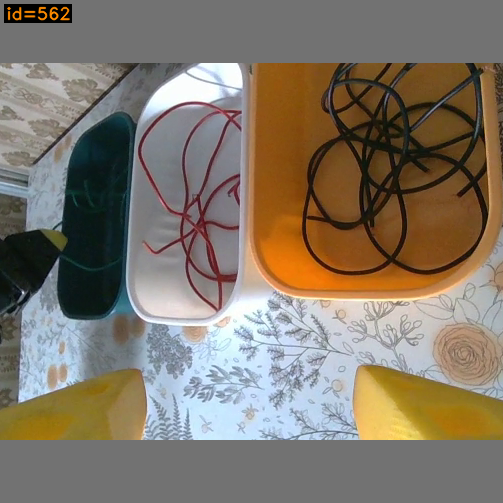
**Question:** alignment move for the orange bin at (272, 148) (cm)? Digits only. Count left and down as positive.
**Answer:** -2, +0

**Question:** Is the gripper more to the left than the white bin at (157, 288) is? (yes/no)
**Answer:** no

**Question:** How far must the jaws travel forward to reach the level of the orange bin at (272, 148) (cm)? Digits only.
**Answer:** 25

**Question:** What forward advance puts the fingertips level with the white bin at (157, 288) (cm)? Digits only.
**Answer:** 28

